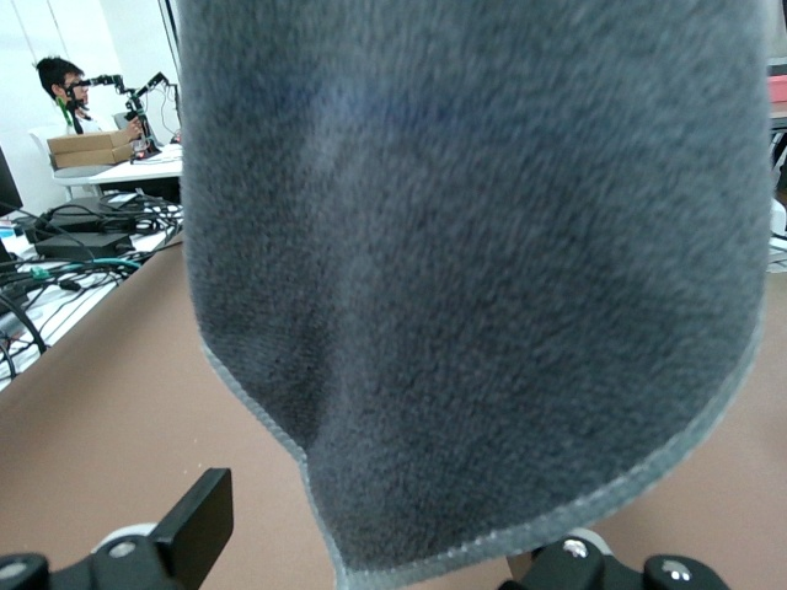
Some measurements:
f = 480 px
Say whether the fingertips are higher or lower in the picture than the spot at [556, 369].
lower
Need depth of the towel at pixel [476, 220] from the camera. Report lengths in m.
0.09 meters
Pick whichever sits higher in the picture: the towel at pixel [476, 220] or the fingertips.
the towel at pixel [476, 220]
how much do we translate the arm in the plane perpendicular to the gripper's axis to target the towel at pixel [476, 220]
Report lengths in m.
0.03 meters right, 0.08 meters up
